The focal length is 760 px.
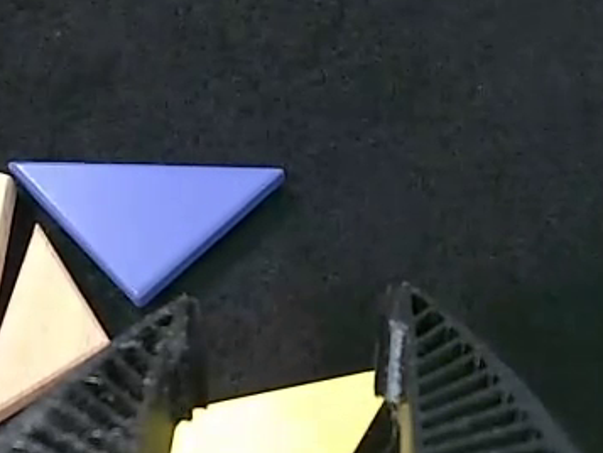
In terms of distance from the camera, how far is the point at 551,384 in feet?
0.623

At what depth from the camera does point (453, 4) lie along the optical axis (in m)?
0.228

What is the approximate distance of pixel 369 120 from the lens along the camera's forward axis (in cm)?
20.9

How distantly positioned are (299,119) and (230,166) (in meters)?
0.024

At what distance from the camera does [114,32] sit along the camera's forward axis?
0.684ft

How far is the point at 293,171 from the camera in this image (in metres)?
0.200

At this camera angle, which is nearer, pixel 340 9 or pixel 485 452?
pixel 485 452

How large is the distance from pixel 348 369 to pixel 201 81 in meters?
0.086

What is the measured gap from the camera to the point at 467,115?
214 mm

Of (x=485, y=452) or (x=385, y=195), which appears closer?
(x=485, y=452)

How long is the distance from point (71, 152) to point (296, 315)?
71 mm

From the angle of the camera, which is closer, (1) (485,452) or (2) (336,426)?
(1) (485,452)

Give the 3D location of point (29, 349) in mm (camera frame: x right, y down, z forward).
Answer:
(-61, 27, 169)

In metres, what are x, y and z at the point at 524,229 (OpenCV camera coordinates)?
(0.058, 0.001, 0.204)

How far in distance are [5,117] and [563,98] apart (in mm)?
152

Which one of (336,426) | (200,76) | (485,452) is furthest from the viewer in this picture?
(200,76)

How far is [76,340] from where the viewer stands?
0.171m

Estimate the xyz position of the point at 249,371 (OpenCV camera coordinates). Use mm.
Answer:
(-12, 34, 179)

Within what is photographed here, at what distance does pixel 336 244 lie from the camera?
19.5cm

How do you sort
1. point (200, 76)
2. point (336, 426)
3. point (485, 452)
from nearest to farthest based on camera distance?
point (485, 452)
point (336, 426)
point (200, 76)

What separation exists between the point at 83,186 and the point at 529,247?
114 mm

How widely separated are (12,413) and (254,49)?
0.113 m

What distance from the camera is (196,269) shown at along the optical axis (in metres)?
0.187
